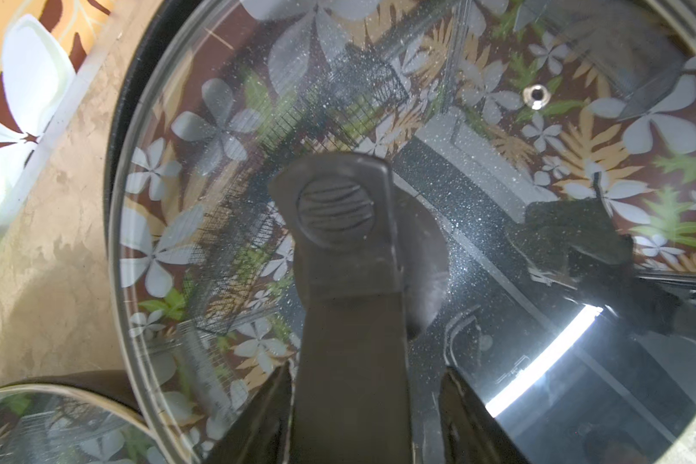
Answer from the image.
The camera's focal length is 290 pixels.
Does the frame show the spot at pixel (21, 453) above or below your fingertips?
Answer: Below
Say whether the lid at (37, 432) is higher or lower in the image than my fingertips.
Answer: Lower
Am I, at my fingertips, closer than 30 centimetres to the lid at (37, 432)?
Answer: Nope
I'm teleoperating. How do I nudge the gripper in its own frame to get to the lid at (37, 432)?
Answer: 29.7 centimetres to the left, 18.8 centimetres down, 8.9 centimetres forward
